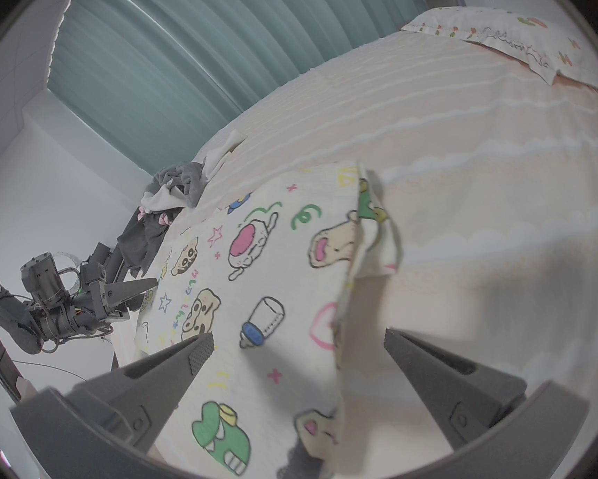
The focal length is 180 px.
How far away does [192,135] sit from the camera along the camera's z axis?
1.459 metres

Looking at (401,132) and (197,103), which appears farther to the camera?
(197,103)

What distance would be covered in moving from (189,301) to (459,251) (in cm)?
21.5

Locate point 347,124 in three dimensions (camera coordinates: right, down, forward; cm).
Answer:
(6.7, -15.9, 22.2)

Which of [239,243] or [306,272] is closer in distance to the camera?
[306,272]

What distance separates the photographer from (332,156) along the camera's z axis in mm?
199

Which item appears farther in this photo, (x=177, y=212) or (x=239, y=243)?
(x=177, y=212)

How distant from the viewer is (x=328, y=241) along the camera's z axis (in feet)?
0.319

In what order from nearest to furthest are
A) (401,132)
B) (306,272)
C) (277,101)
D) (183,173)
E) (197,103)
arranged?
(306,272) < (401,132) < (183,173) < (277,101) < (197,103)

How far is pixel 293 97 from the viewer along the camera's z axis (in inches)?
19.56

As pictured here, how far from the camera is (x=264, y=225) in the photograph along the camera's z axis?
12.9 centimetres

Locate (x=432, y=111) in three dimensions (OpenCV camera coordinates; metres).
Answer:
(0.150, -0.144, 0.149)

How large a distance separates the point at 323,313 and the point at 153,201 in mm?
638

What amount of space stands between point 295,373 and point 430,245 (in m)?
0.107

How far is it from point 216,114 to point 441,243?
5.858ft

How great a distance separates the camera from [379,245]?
0.353 ft

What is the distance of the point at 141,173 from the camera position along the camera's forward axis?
5.953 feet

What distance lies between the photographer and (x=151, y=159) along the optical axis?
5.583ft

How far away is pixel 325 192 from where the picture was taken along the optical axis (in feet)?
0.385

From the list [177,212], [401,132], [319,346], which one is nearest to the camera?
[319,346]

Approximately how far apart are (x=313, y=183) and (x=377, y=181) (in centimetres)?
6.1

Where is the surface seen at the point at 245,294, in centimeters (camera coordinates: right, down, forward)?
(-3.6, 3.7, 11.5)

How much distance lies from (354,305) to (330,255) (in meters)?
0.042
